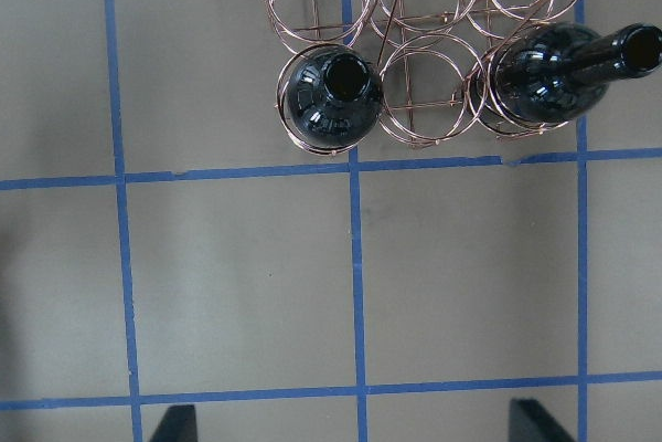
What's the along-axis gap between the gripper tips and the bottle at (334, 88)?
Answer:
That'd be 12.7 centimeters.
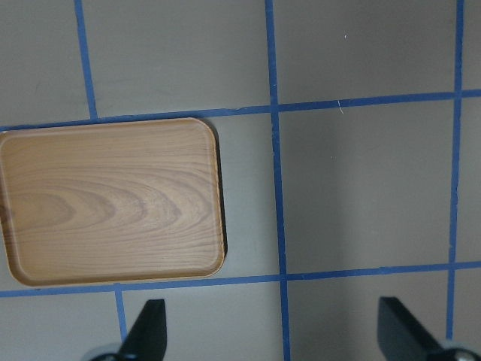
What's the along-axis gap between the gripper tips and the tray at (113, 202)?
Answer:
That'd be 32.8 centimeters.
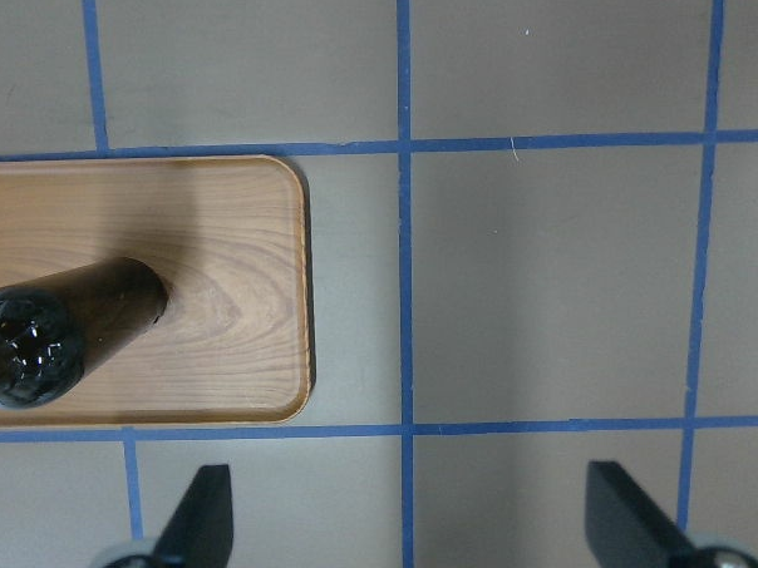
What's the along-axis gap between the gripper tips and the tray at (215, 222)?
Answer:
That'd be 32.2 centimeters.
